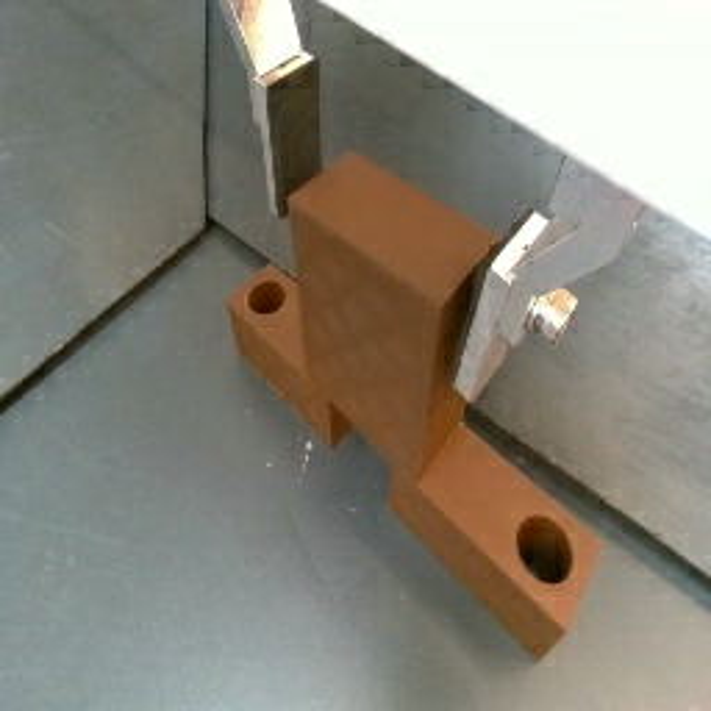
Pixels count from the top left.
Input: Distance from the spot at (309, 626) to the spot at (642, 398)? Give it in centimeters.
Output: 15 cm
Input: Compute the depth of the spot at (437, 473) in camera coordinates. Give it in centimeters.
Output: 17 cm
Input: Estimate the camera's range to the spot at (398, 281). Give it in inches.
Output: 5 in
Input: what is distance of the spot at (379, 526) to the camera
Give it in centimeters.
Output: 19 cm
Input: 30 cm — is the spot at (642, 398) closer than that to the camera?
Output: yes
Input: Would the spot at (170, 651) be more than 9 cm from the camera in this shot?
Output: yes
